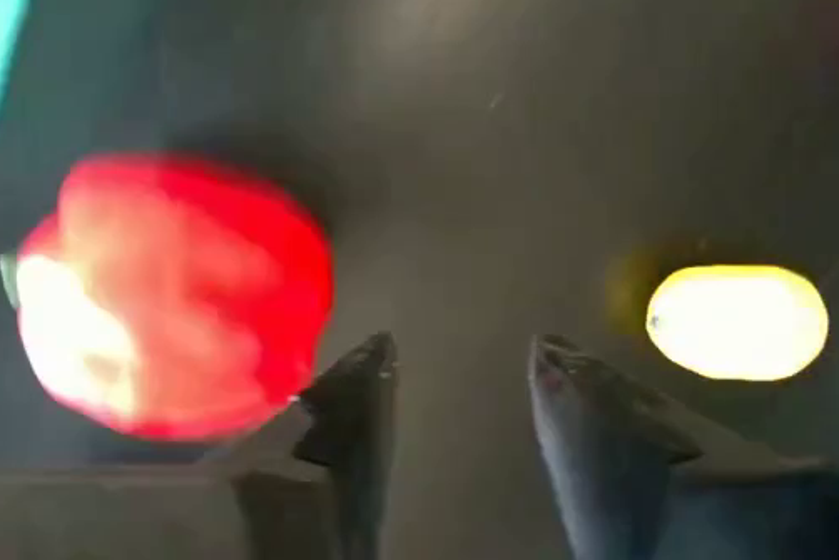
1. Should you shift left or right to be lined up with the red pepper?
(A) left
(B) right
(A)
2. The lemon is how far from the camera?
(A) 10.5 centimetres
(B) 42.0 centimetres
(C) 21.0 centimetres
(C)
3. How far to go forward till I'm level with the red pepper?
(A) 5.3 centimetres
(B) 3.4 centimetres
(B)
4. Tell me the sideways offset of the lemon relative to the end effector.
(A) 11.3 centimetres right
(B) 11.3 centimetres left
(A)
